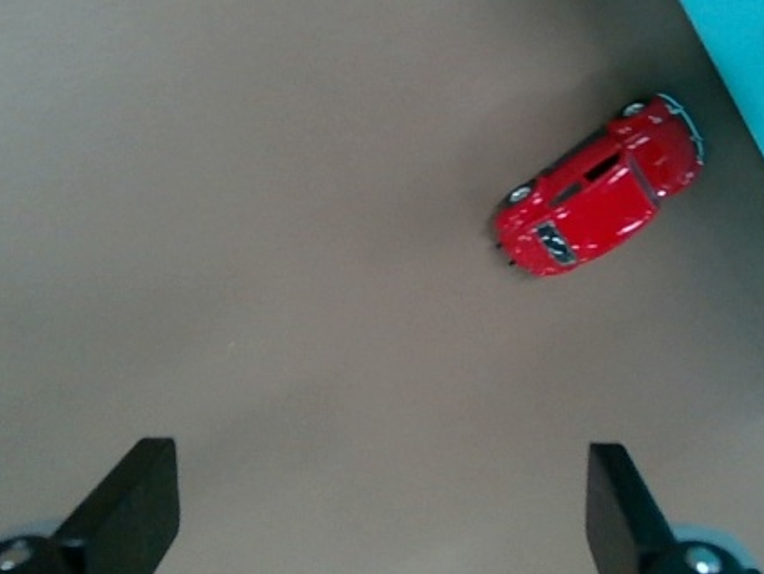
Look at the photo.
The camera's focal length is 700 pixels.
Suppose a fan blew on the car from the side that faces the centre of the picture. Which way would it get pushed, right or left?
Right

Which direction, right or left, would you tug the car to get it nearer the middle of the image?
Left

